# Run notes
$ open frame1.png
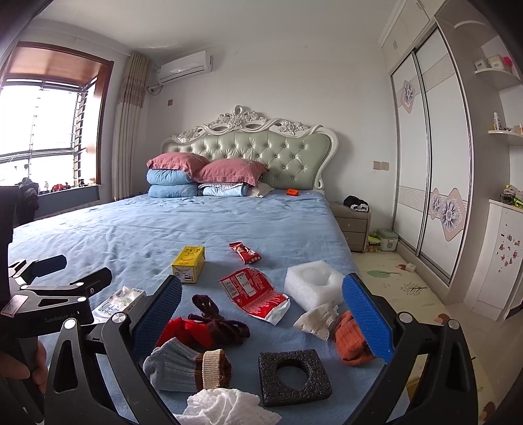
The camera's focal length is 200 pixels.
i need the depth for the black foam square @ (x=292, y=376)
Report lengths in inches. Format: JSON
{"answer_in": 6.7}

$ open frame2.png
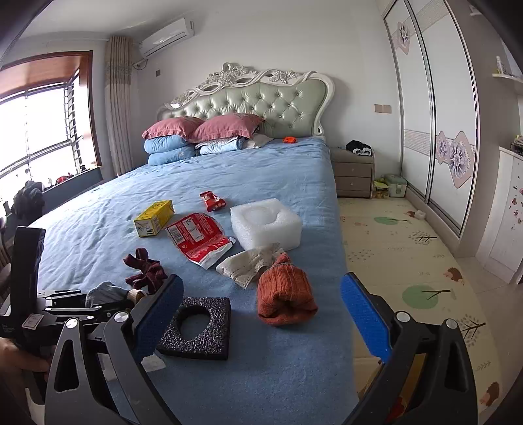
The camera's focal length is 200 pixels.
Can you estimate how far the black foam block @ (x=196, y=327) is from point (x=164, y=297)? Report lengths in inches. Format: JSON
{"answer_in": 4.4}

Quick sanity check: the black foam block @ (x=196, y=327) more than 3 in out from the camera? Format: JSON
{"answer": true}

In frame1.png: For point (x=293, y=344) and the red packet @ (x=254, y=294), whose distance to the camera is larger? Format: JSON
{"answer": "red packet @ (x=254, y=294)"}

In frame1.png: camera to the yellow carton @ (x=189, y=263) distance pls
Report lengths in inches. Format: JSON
{"answer_in": 14.4}

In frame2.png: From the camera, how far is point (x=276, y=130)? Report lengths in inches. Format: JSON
{"answer_in": 73.5}

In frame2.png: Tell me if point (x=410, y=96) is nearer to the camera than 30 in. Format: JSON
{"answer": false}

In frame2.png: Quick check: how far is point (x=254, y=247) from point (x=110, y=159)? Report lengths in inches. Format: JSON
{"answer_in": 102.6}

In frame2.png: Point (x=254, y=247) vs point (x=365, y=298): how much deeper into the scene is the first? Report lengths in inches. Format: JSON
{"answer_in": 7.1}

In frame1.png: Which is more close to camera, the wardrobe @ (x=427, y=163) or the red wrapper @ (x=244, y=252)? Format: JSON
{"answer": "red wrapper"}

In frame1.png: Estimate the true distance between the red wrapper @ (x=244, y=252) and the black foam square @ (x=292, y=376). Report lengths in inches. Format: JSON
{"answer_in": 13.7}

